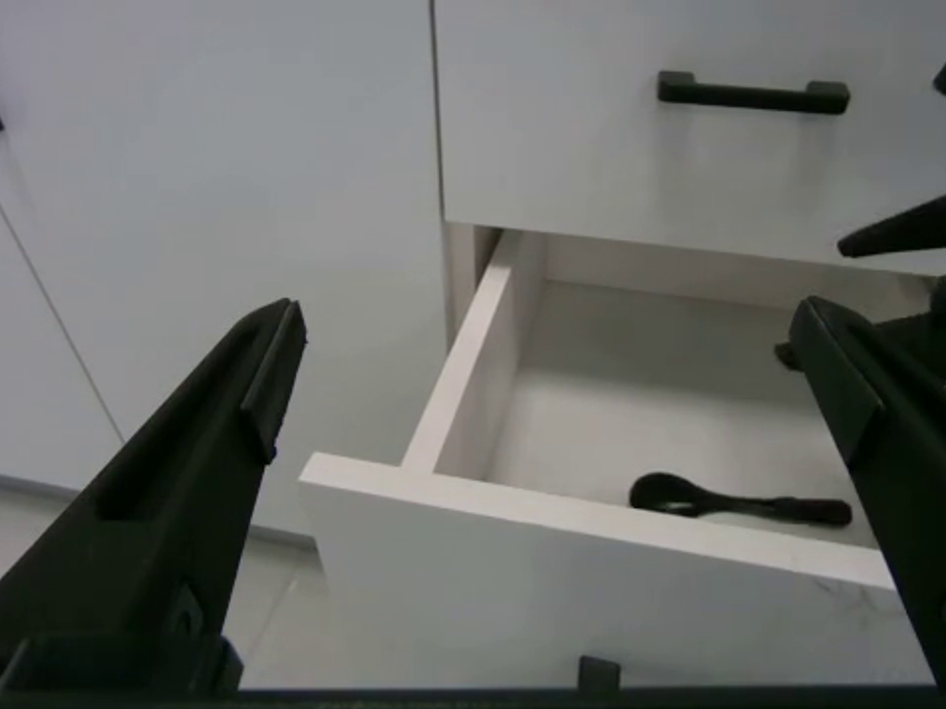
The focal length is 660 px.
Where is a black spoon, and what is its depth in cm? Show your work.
Location: (662, 493)
Opposite edges: (633, 488), (849, 522)
Apparent size = sqrt((849 - 633)^2 + (522 - 488)^2) = 219 px
True size: about 16.1 cm
Depth = focal length * true size / apparent size = 660 * 16.1 / 219 = 48.5 cm
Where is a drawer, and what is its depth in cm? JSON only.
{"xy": [579, 159], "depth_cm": 41.8}
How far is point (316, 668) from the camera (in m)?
0.732
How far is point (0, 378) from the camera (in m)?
0.674
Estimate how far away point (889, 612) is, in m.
0.272
